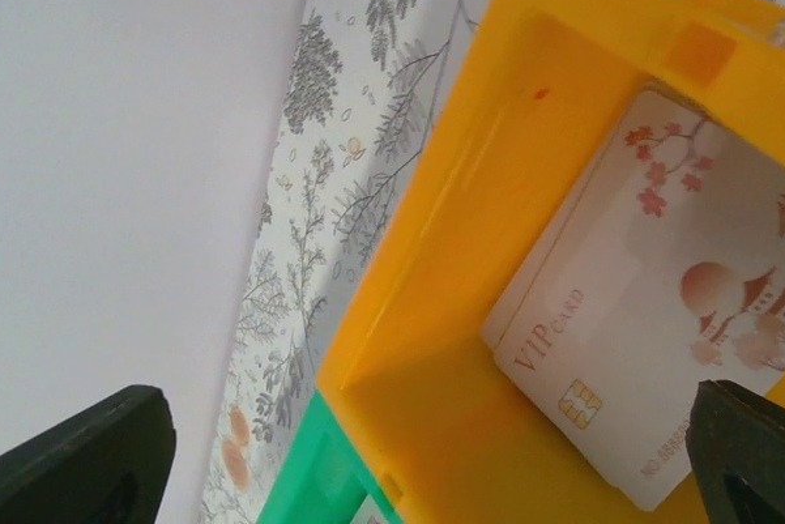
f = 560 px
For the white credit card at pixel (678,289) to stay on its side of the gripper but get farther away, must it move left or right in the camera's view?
Right
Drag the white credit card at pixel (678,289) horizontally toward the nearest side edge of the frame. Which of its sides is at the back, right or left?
Left
